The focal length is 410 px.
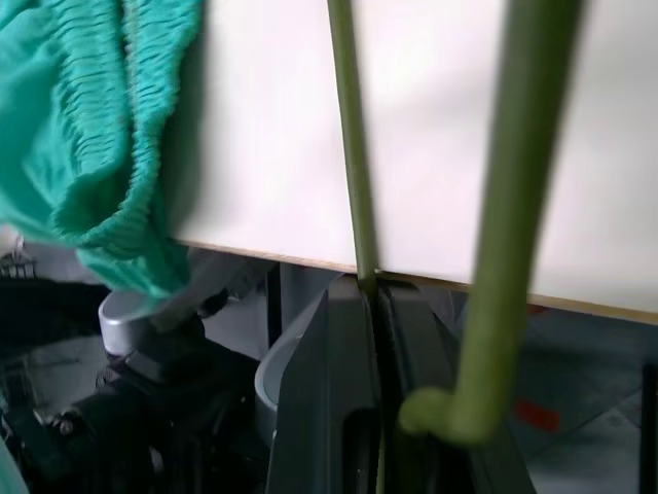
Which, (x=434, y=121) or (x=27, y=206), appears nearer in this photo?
(x=434, y=121)

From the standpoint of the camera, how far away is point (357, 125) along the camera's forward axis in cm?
9.1

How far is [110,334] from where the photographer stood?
0.405m

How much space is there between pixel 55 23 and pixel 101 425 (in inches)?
9.19

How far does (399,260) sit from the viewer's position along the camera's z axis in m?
0.091

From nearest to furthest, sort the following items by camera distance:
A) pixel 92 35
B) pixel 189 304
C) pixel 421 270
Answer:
pixel 421 270
pixel 92 35
pixel 189 304

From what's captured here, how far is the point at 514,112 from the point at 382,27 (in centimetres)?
3.7

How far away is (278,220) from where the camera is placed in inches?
4.48

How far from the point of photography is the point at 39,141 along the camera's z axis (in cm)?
15.1

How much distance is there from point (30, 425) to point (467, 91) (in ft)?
0.987

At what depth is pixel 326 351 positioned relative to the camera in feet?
0.222

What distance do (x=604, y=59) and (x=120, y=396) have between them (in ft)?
1.046

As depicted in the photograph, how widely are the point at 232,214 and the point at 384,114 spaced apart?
5.8 centimetres

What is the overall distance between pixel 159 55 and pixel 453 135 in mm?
91

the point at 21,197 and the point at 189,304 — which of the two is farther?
the point at 189,304

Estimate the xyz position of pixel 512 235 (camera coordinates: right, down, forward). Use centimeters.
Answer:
(3.0, -0.2, 6.5)

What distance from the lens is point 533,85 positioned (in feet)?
0.206

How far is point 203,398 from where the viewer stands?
0.979 ft

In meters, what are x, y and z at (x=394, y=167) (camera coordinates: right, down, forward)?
(0.015, -0.017, 0.089)

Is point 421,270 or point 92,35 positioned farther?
point 92,35

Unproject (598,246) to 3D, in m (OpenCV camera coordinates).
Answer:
(0.050, 0.000, 0.074)

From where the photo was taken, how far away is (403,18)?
0.083 m

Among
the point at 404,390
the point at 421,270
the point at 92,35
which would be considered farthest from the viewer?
the point at 92,35
